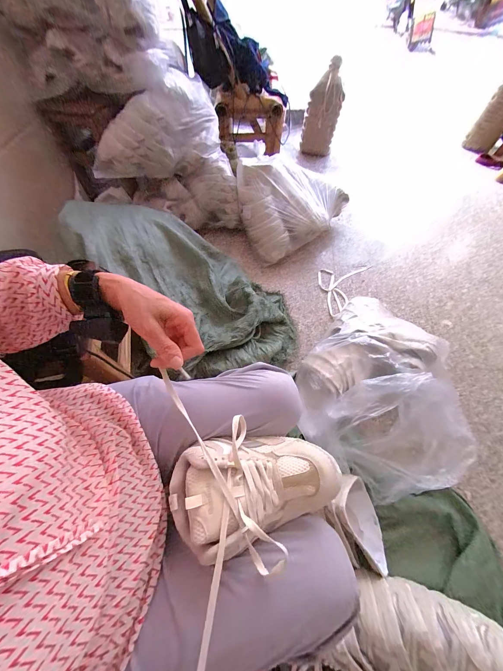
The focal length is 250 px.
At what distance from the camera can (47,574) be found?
0.19 metres

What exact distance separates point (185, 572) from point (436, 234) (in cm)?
149.5

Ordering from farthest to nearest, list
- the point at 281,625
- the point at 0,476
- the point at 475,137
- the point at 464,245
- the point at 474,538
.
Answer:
the point at 475,137, the point at 464,245, the point at 474,538, the point at 281,625, the point at 0,476

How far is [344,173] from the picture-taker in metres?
1.41

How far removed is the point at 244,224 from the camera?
1009 millimetres

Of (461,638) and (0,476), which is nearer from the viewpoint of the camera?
(0,476)

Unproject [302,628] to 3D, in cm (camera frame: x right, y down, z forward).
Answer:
(5.5, 31.5, 27.3)

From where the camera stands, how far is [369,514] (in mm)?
654

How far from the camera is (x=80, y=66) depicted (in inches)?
27.20

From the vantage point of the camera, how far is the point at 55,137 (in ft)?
2.84

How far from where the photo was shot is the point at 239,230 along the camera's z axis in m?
1.09

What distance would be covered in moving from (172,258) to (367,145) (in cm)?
139.9

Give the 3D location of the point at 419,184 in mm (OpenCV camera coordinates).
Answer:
(910, -827, 1351)

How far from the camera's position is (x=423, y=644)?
1.536ft

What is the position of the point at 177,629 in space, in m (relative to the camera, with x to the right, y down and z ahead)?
(-0.080, 0.310, 0.264)

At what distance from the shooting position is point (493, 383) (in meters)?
0.83

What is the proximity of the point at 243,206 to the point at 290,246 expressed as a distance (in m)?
0.25

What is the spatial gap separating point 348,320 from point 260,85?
1.15 metres

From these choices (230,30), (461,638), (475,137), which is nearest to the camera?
(461,638)

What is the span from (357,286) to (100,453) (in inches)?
40.06

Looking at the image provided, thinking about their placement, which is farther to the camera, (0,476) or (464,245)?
(464,245)

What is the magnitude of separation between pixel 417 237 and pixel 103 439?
4.692 ft

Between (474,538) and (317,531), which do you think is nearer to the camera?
(317,531)
